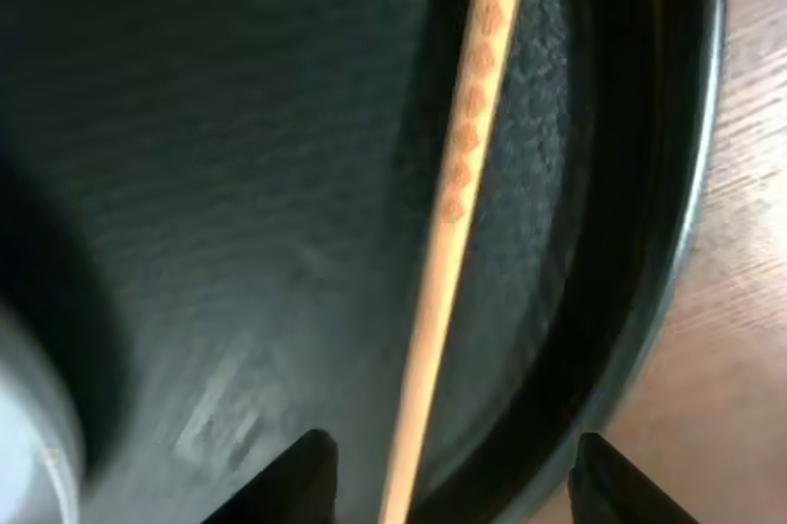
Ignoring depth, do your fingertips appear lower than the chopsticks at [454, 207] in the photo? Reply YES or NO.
YES
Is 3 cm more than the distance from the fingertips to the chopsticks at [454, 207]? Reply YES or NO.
NO
